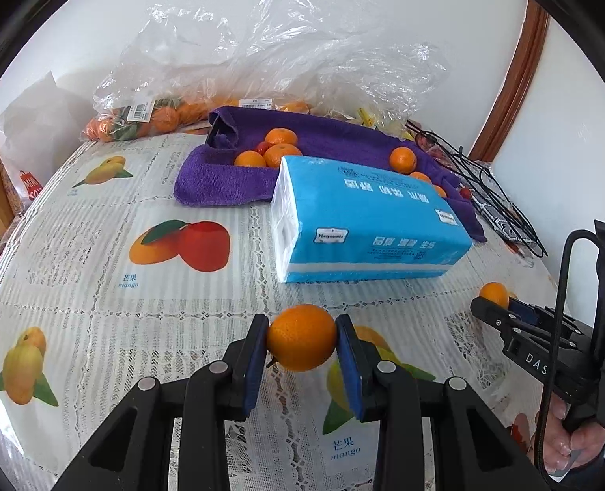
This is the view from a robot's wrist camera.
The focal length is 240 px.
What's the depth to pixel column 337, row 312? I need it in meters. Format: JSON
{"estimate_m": 0.161}

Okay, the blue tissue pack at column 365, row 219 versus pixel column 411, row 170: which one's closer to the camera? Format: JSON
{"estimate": "blue tissue pack at column 365, row 219"}

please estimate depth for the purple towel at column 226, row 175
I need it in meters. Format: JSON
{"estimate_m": 0.189}

